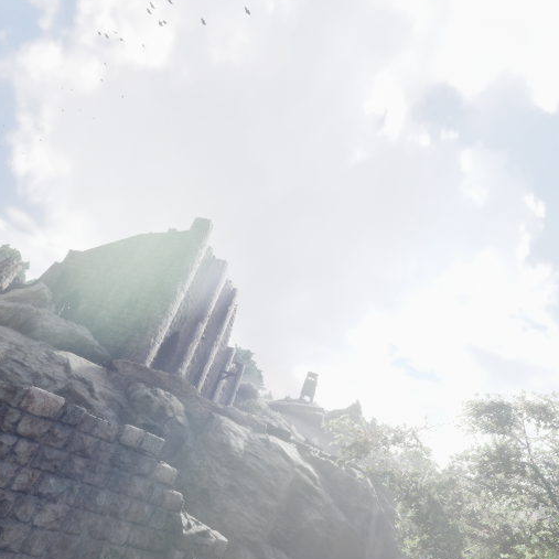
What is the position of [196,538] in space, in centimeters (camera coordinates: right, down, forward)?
(-194, 604, 785)

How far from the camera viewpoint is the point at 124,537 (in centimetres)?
702

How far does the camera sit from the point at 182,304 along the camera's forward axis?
25335mm

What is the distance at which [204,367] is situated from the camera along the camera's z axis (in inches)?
1180

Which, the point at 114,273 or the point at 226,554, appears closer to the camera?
the point at 226,554

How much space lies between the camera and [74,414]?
674 cm

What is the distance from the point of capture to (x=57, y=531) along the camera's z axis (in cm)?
623

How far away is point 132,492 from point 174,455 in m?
8.64

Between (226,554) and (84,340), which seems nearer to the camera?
(226,554)

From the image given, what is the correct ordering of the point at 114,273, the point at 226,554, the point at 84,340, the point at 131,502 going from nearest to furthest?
the point at 131,502 → the point at 226,554 → the point at 84,340 → the point at 114,273

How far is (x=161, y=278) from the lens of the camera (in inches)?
964

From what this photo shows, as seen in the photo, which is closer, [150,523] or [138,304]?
[150,523]

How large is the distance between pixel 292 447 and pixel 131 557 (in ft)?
42.7

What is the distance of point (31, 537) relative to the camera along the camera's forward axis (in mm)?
5939

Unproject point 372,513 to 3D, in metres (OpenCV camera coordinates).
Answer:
(4.42, 11.37, 16.91)

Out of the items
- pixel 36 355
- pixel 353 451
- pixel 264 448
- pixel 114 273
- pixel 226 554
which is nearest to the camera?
pixel 353 451

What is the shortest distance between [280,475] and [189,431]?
4605 millimetres

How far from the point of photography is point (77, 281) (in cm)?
2512

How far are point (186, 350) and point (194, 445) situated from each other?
451 inches

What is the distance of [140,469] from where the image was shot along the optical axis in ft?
24.6

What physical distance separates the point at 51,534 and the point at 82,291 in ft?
70.0

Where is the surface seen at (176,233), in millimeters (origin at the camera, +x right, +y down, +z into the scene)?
(-7907, -3433, 26649)

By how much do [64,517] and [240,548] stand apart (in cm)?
928
